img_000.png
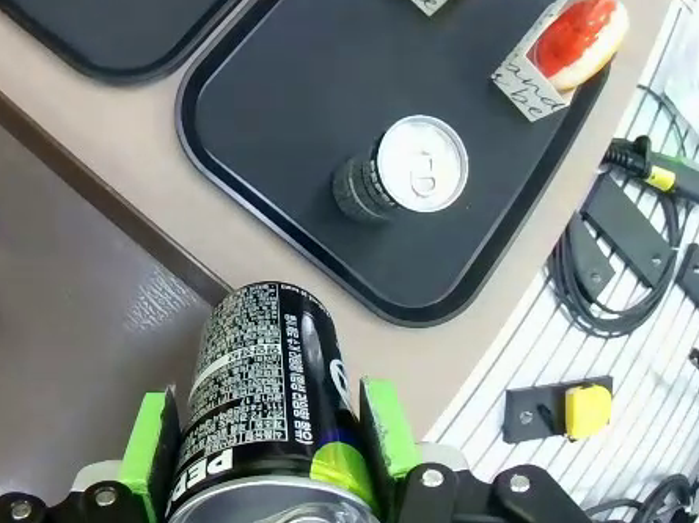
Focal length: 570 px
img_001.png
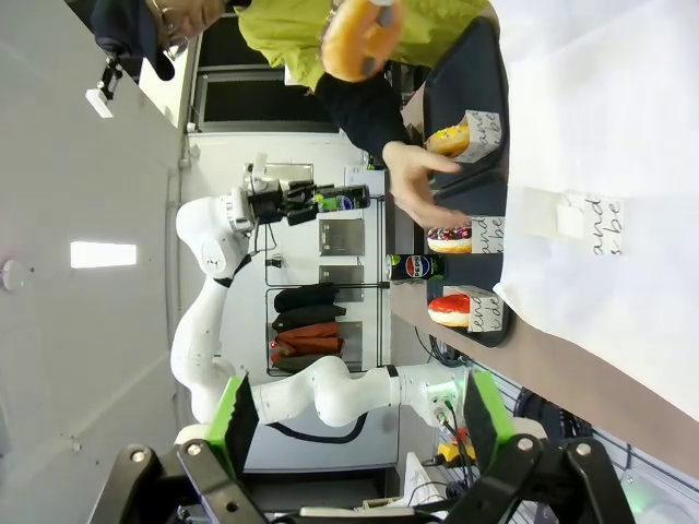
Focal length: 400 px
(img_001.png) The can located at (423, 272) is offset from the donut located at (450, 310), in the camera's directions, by 0.00 m left, 0.06 m up and 0.19 m forward.
